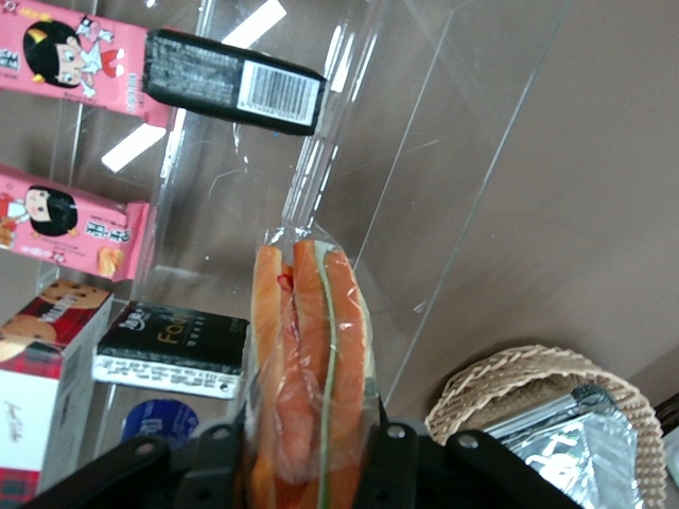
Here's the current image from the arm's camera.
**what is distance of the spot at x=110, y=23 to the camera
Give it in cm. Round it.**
It's about 22 cm away.

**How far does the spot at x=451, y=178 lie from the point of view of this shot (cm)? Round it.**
Estimated at 34 cm.

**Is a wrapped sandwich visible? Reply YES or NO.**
YES

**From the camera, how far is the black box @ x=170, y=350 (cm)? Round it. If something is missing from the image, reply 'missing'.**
Close to 21 cm.

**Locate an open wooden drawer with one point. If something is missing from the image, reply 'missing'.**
missing

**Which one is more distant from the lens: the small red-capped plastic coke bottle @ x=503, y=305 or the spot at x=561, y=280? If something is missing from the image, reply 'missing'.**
missing

